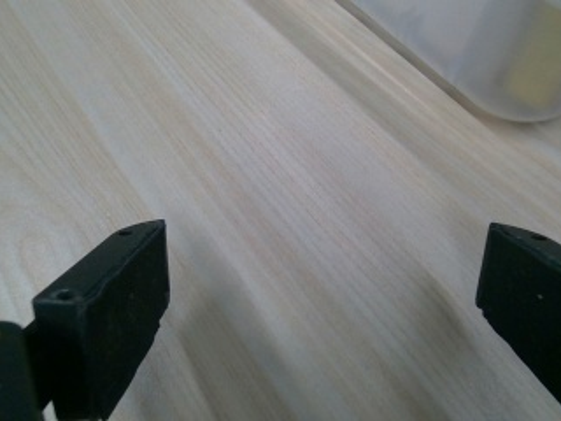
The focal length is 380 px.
Query: Estimate, in the real 3D scene, the distance from the spot at x=405, y=239 to the spot at x=28, y=295.
Result: 11.3 centimetres.
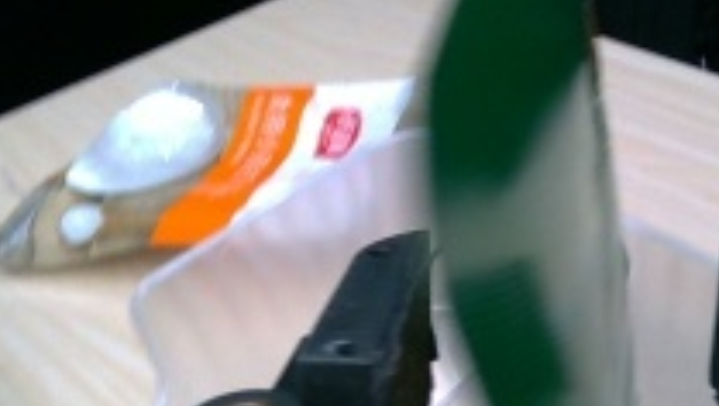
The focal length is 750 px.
Query: Estimate, in the real 3D scene, the distance from the spot at x=101, y=318 to the spot at x=356, y=25.
Result: 30.4 centimetres.
